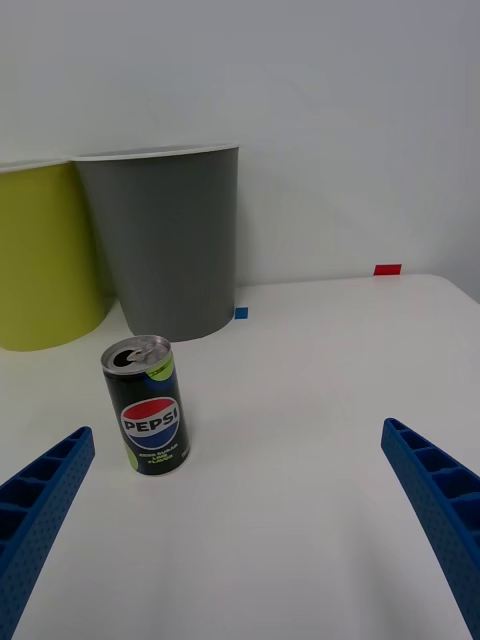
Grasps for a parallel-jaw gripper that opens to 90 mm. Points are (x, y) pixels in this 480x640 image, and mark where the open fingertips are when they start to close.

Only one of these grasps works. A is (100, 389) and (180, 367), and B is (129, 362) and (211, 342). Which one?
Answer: A

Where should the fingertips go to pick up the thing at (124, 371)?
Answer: [[94, 397], [189, 373]]

